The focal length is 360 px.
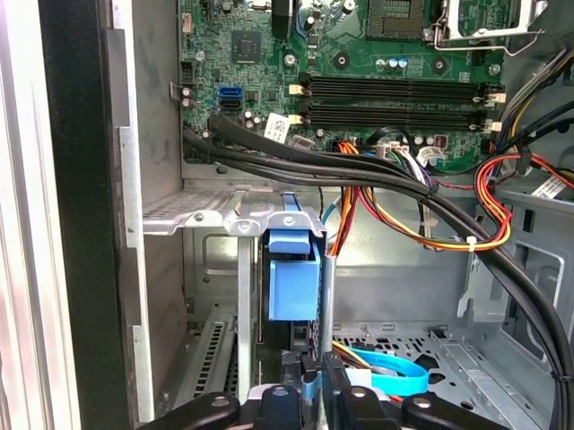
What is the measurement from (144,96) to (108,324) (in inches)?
5.09

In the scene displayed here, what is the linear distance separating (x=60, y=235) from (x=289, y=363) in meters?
0.100

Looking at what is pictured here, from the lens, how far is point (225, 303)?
312mm

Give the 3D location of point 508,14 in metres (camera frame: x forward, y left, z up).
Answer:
(0.255, -0.160, 0.148)

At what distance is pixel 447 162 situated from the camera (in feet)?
0.930

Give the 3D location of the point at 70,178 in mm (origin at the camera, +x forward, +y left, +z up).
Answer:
(121, 75, 14)

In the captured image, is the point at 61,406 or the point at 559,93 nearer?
the point at 61,406

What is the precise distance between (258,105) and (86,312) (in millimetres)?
189

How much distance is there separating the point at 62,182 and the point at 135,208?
0.025 meters

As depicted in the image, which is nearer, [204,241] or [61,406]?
[61,406]

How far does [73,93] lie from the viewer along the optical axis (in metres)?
0.116

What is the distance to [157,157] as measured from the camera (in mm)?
223

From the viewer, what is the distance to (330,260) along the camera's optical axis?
0.520 feet

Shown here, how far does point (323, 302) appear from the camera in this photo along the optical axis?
0.163 metres

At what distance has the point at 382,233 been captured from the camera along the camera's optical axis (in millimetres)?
311

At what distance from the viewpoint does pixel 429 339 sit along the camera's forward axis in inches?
12.51

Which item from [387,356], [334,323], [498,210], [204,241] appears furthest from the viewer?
[334,323]

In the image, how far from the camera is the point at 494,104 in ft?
0.865

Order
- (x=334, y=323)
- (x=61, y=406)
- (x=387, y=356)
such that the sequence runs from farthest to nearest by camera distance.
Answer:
(x=334, y=323) → (x=387, y=356) → (x=61, y=406)

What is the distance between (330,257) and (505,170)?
203mm

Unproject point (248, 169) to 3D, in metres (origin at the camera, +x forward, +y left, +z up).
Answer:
(0.210, 0.023, 0.029)

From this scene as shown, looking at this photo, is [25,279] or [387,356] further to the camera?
[387,356]

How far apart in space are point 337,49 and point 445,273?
0.700 feet
